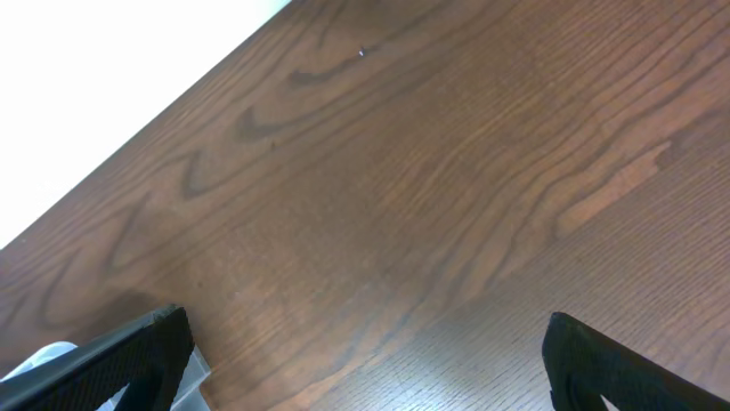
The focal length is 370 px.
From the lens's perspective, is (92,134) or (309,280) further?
(92,134)

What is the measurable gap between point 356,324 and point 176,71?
33.1cm

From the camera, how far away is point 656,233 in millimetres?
318

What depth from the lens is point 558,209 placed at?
334 mm

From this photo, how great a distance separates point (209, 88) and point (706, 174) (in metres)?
0.48

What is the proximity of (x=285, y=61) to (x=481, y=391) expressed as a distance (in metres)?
0.38

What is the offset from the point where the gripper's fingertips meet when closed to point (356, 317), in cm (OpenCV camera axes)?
(-0.5, 7.7, 27.0)

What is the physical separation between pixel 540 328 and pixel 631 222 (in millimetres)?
123

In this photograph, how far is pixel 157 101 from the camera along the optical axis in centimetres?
41.4

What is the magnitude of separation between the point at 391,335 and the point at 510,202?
6.64 inches

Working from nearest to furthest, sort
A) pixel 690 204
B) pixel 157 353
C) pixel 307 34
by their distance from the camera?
pixel 157 353
pixel 690 204
pixel 307 34

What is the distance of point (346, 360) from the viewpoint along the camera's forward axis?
0.36 m

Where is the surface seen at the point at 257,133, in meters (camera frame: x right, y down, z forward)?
(-0.111, -0.076, 0.394)

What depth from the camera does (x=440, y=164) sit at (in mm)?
355

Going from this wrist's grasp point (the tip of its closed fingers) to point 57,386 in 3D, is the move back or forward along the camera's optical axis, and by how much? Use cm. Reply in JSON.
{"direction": "back", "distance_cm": 3.4}

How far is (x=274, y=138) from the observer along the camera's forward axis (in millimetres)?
390

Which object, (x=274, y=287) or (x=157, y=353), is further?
(x=274, y=287)

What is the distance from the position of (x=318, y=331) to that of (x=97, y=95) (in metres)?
0.35

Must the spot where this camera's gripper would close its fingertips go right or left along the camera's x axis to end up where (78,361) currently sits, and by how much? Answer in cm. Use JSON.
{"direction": "left", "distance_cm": 5.2}

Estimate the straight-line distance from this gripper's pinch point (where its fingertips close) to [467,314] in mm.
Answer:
278

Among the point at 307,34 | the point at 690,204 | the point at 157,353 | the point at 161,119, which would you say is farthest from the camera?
the point at 161,119

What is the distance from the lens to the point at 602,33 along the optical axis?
33.2 centimetres

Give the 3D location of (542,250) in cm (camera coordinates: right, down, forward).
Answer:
(16.4, 4.2, 33.5)

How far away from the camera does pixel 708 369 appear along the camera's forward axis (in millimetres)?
306

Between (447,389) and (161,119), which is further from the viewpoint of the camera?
(161,119)

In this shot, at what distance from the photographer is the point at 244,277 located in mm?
390

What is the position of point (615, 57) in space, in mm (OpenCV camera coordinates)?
(228, -132, 330)
